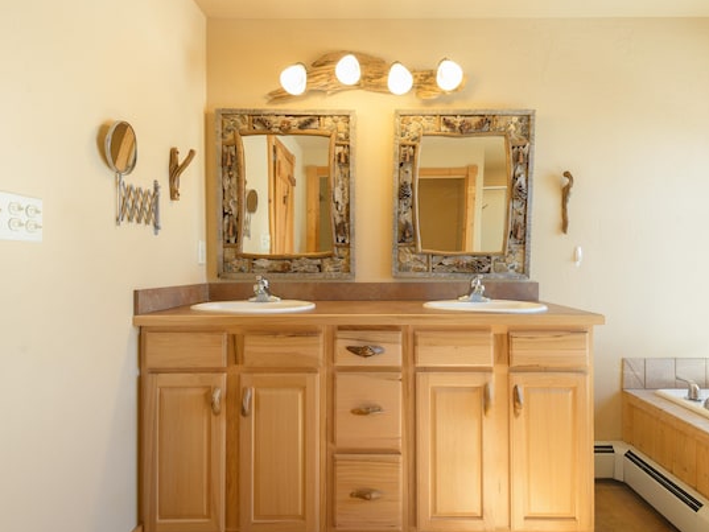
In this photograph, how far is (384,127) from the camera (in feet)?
7.21

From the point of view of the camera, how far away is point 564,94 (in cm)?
215

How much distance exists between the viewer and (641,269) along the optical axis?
214 centimetres

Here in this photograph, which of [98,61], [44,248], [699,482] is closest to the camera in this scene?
[44,248]

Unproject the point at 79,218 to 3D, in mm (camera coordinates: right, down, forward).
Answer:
(-768, -133, 1331)

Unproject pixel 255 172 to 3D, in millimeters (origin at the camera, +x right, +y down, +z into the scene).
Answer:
(-467, -446, 2211)

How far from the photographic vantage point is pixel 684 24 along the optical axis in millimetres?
2114

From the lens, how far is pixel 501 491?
1.55 m

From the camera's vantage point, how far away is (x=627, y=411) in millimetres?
2132

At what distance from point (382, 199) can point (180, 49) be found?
108 centimetres

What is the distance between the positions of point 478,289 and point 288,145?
1120 mm

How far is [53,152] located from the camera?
4.02 ft

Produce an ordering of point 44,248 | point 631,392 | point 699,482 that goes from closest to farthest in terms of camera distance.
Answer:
point 44,248 → point 699,482 → point 631,392

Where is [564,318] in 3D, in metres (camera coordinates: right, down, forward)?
(0.72, 0.18, 1.53)

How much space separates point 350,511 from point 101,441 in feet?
2.72

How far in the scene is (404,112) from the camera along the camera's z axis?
216 centimetres

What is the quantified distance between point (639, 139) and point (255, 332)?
198 centimetres

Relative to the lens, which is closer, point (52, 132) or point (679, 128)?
point (52, 132)

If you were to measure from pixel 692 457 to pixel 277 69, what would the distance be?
8.04ft

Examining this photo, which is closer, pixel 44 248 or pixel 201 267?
pixel 44 248

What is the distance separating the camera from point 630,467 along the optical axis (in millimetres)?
2053

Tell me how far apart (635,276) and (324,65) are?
1.80 meters

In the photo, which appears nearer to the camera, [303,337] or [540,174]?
[303,337]
